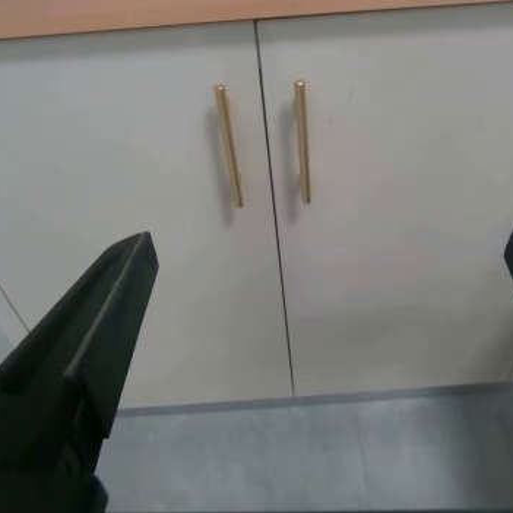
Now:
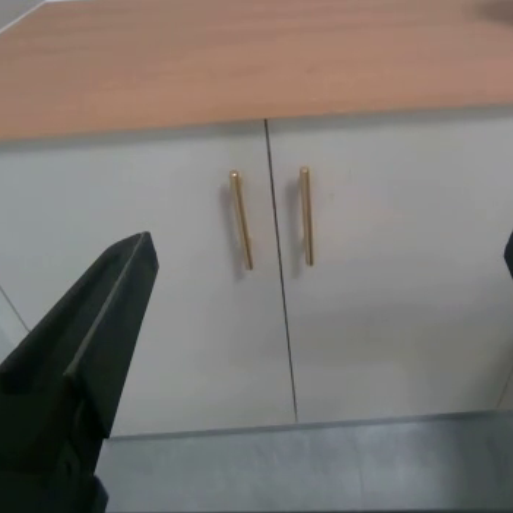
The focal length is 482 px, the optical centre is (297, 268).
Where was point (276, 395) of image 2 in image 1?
[272, 363]
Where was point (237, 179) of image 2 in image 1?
[224, 95]
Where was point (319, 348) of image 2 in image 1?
[318, 308]
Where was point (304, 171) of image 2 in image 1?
[299, 85]
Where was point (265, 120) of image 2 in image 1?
[254, 21]
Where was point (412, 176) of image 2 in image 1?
[421, 96]
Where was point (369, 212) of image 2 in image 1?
[372, 142]
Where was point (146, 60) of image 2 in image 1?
out of view
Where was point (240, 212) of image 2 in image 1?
[228, 135]
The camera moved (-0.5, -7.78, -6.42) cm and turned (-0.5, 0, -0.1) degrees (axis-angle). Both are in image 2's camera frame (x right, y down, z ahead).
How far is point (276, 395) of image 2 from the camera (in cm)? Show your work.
In image 1: (272, 363)
Lens distortion: small
Without the rotation = (272, 363) rotated by (0.5, 0, 0.1) degrees = (272, 359)
Shift in y = 359 − 395 = -36 px
Pixels from centre = 359 − 268 = 91 px
Depth = (focal length × move down − pixels from centre × move ahead) ÷ shift = (482 × (-7.78) − 91 × (-6.42)) ÷ (-36) = (-3749.96 − (-584.22)) ÷ (-36) = -3165.74 ÷ (-36) = 87.9 cm
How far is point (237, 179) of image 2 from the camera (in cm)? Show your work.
In image 1: (224, 95)
Lens distortion: small
Without the rotation = (224, 95) rotated by (0.5, 0, 0.1) degrees = (224, 90)
Shift in y = 90 − 179 = -89 px
Pixels from centre = 90 − 268 = -178 px
Depth = (focal length × move down − pixels from centre × move ahead) ÷ shift = (482 × (-7.78) − (-178) × (-6.42)) ÷ (-89) = (-3749.96 − 1142.76) ÷ (-89) = -4892.72 ÷ (-89) = 55.0 cm
